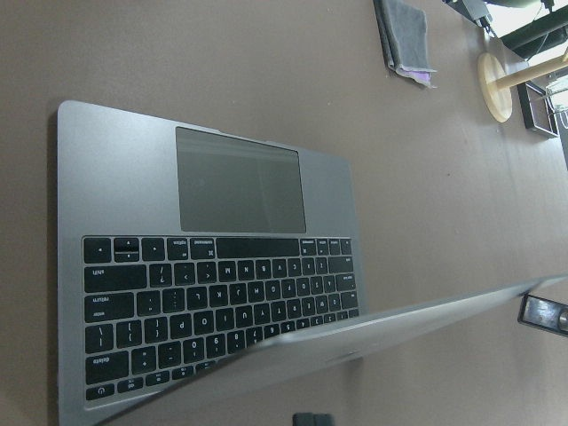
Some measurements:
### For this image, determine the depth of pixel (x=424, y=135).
approximately 63.5 centimetres

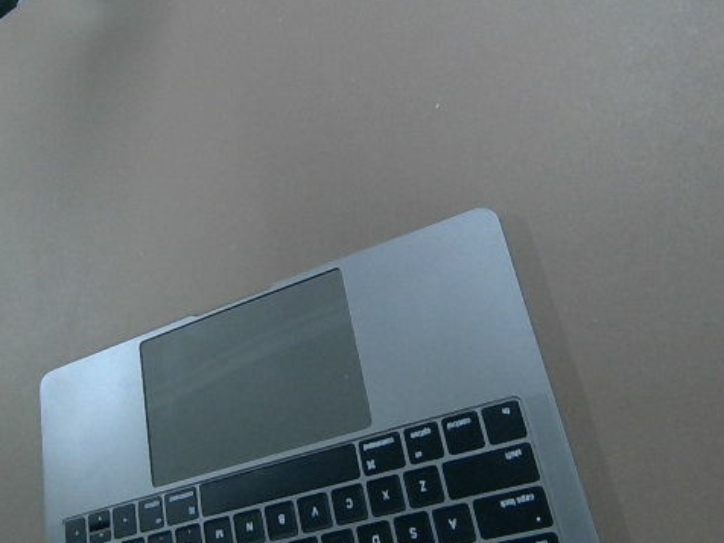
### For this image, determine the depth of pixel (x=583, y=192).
approximately 33.4 centimetres

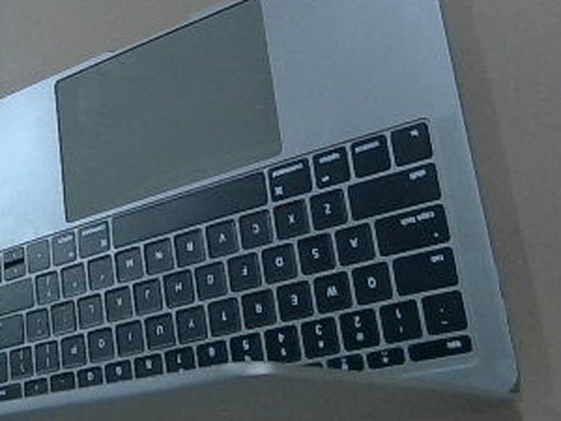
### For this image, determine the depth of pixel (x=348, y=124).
approximately 39.6 centimetres

